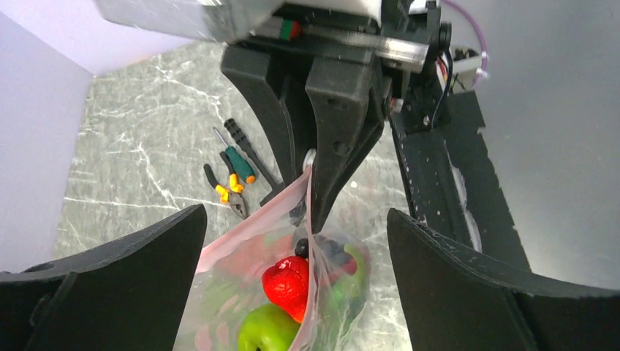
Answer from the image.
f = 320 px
farther target (the red-orange fruit at [289, 281], the spot at pixel [389, 39]):
the red-orange fruit at [289, 281]
farther target (the spot at pixel [156, 35], the spot at pixel [436, 121]):
the spot at pixel [156, 35]
farther target (the spot at pixel [16, 236], the spot at pixel [128, 90]):
the spot at pixel [128, 90]
farther target (the spot at pixel [25, 123], the spot at pixel [354, 159]):
the spot at pixel [25, 123]
d(the spot at pixel [25, 123], the red-orange fruit at [289, 281]):
737 millimetres
